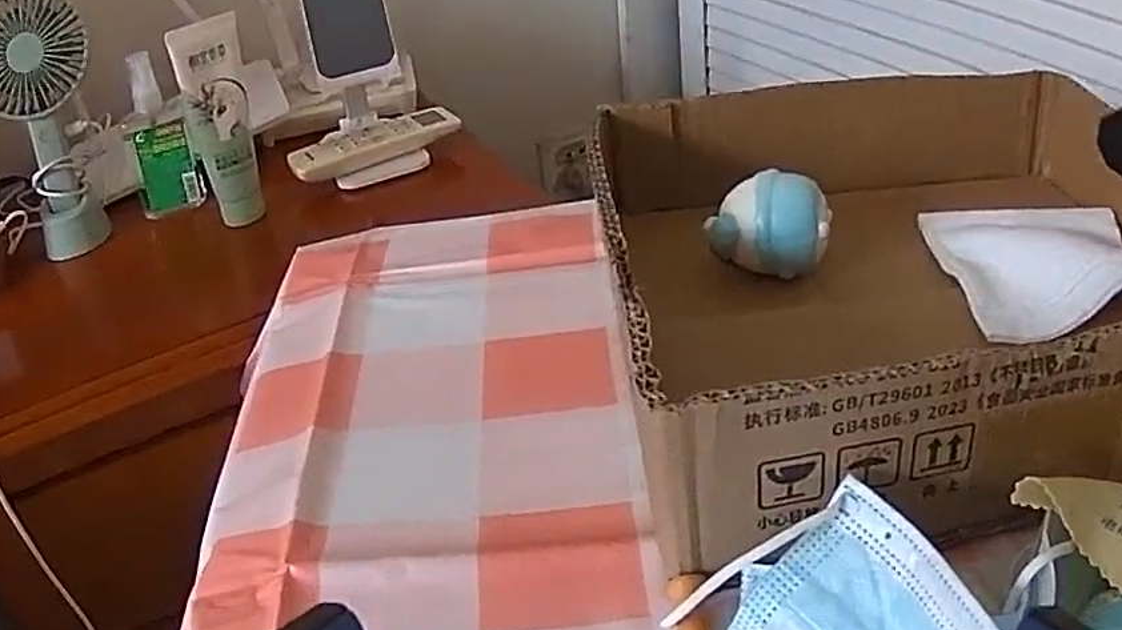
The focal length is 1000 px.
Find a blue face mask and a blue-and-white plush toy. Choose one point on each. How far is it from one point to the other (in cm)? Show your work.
Blue face mask: at (866, 617), depth ≈ 26.9 cm
Blue-and-white plush toy: at (769, 227), depth ≈ 41.2 cm
Difference in the image plane ≈ 13.0 cm
Depth difference = 41.2 - 26.9 = 14.3 cm
Total distance = √(difference in the image plane² + depth difference²) = √(13.0² + 14.3²) = 19.3 cm
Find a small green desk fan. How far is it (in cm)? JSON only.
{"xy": [29, 35], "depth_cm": 57.9}
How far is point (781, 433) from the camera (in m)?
0.277
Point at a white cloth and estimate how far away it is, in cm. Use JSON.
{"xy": [1036, 275], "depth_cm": 39.9}
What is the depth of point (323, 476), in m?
0.360
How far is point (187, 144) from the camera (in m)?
0.669
